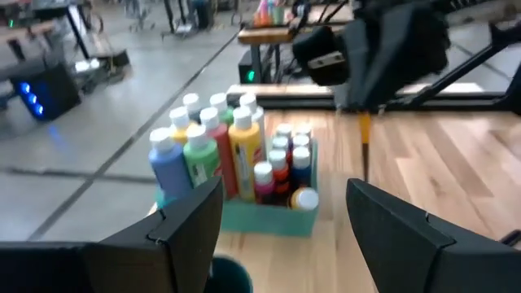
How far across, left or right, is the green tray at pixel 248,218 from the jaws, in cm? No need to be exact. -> left by 3 cm
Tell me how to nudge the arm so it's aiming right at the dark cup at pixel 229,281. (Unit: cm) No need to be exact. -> left by 4 cm and down by 17 cm
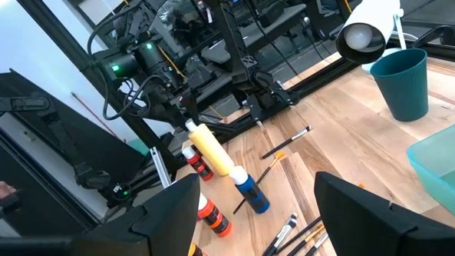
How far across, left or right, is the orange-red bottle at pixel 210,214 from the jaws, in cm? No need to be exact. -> left by 6 cm
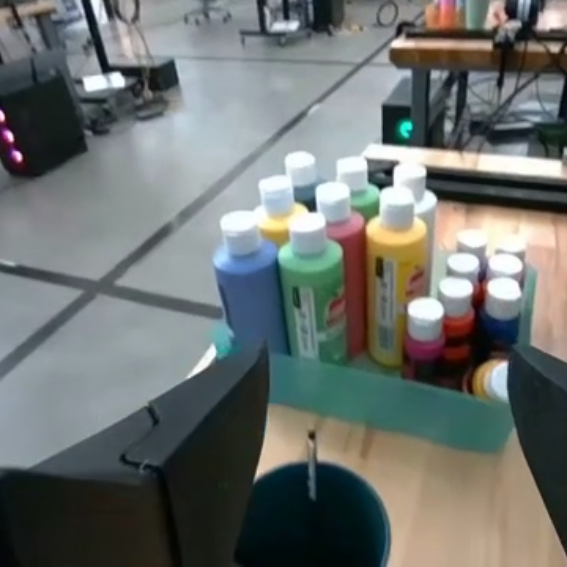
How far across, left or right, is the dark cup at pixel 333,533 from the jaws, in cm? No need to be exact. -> left by 2 cm
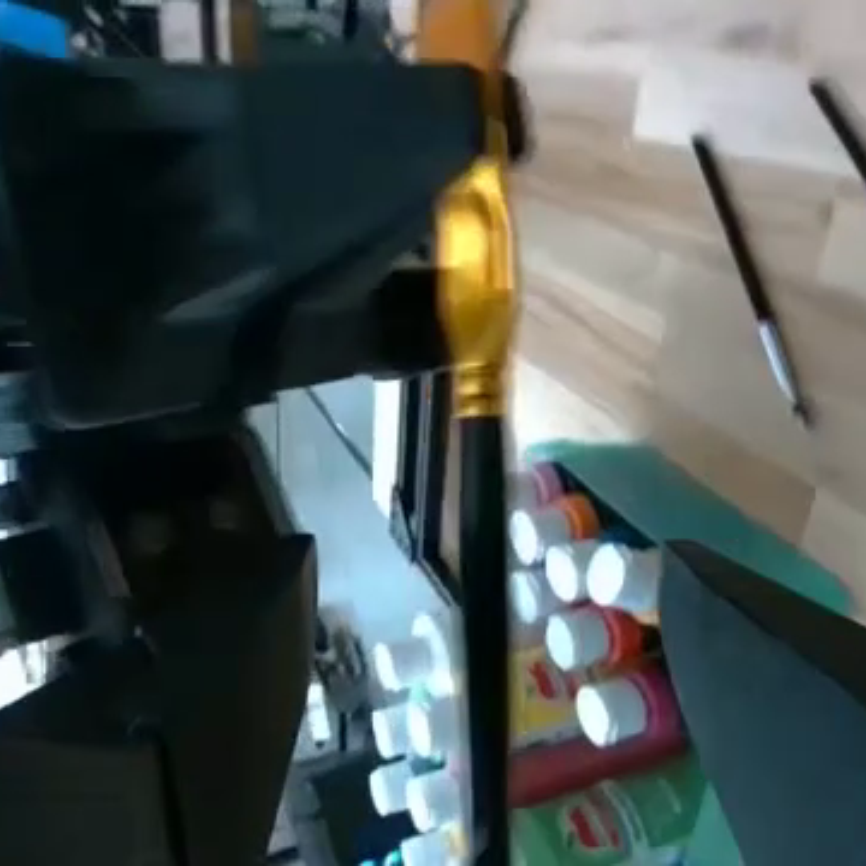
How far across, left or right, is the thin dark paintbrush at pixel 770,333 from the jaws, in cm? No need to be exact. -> right by 15 cm
